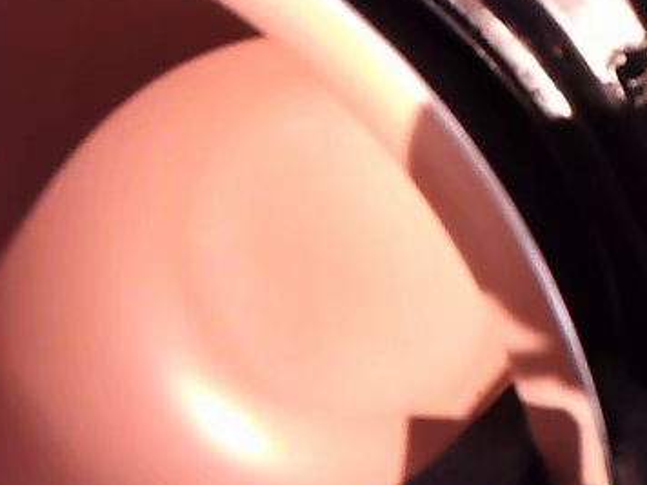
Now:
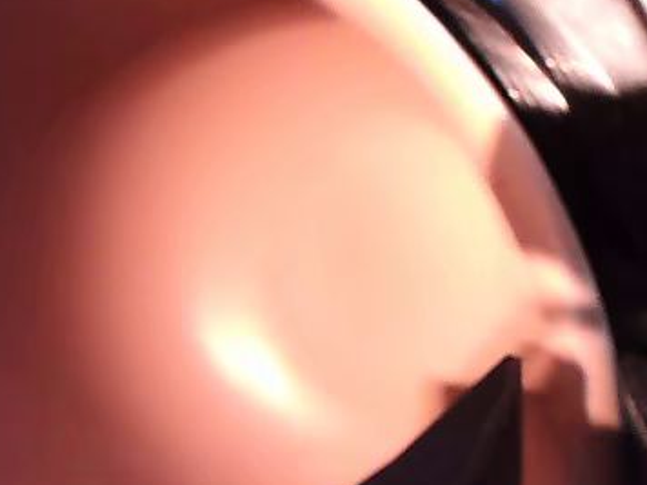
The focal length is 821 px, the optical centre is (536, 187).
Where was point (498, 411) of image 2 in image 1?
on the gripper
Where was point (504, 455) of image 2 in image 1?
on the gripper
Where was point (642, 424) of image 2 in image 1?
on the gripper
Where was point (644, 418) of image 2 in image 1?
on the gripper
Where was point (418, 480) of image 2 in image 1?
on the gripper
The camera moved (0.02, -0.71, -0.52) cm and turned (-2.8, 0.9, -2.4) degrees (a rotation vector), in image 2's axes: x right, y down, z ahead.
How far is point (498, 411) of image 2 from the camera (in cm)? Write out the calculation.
Match in image 1: it moves with the camera, so can't triangulate
Depth ≈ 10.9 cm
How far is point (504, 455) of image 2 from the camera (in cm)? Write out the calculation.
Match in image 1: it moves with the camera, so can't triangulate
Depth ≈ 11.0 cm
